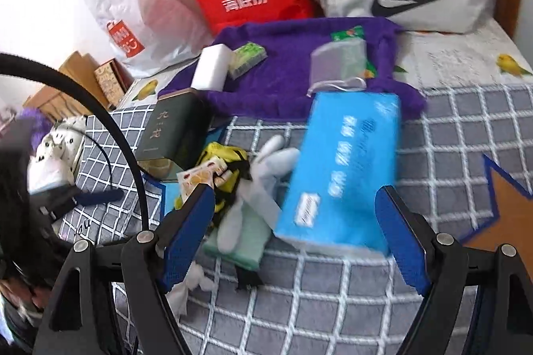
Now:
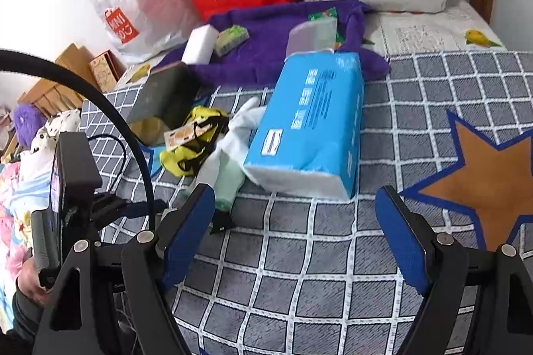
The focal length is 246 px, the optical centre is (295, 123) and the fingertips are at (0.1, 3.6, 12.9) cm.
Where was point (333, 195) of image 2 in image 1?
[367, 257]
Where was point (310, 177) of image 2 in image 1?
[348, 250]
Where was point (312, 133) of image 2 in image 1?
[353, 202]
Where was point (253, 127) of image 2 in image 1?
[279, 174]
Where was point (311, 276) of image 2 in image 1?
[344, 338]
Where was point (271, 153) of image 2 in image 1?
[307, 223]
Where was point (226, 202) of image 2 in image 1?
[252, 261]
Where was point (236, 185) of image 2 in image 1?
[262, 241]
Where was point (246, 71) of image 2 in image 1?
[267, 104]
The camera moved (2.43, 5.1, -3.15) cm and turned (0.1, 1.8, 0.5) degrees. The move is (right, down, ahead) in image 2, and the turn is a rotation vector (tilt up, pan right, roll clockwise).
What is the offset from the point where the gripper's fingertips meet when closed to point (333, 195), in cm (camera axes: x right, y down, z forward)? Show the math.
Same point in image 1: (367, 257)
Lens distortion: too large to triangulate
Depth: about 21.4 cm
Right of the camera: about 3.4 cm
Down from the camera: about 6.6 cm
Offset = (right, down, depth) - fingertips = (3.4, 6.6, 21.4) - (0.1, 3.6, 12.9) = (3.3, 3.0, 8.5) cm
Is that point where the fingertips would close? no
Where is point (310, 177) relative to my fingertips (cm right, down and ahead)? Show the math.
Same point in image 1: (348, 250)
Lens distortion: too large to triangulate
Depth: about 19.6 cm
Right of the camera = (x - centre x) * depth / focal length = (310 - 295) * 19.6 / 246 = 1.2 cm
Down from the camera = (y - centre y) * depth / focal length = (177 - 123) * 19.6 / 246 = 4.3 cm
Offset = (right, down, depth) - fingertips = (1.2, 4.3, 19.6) - (0.1, 3.6, 12.9) = (1.1, 0.7, 6.7) cm
Is that point where the fingertips would close? no
